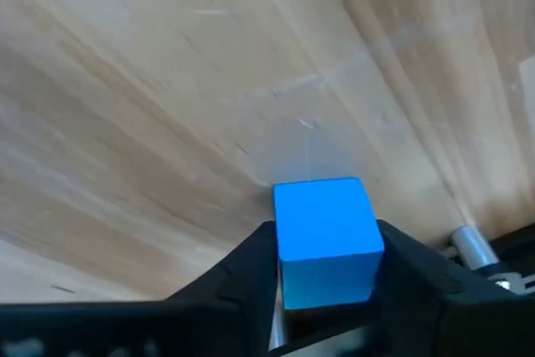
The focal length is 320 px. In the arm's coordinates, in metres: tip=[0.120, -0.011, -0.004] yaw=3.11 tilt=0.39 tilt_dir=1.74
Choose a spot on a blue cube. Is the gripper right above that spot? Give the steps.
Blue cube: pixel (324, 241)
Going straight down, the gripper lands at: (324, 234)
Error right in the picture ~ -0.002 m
Error up in the picture ~ 0.013 m, after correcting for the viewing angle (in raw pixels, the point is below the landing spot)
Picture right, in the arm's axes = (cos(yaw), sin(yaw)) = (cos(3.11), sin(3.11)) = (-1.000, 0.032)
Picture up, in the arm's axes = (-sin(yaw), cos(yaw)) = (-0.032, -1.000)
Move = error right * picture right + error up * picture up = -0.002 * (-1.000, 0.032) + 0.013 * (-0.032, -1.000) = (0.002, -0.013) m
New position = tip + move = (0.120, -0.011) + (0.002, -0.013) = (0.122, -0.024) m
Length of the move = sqrt(0.002**2 + (-0.013)**2) = 0.013 m
Lined up (within 0.02 m)? 0.013 < 0.02, so yes
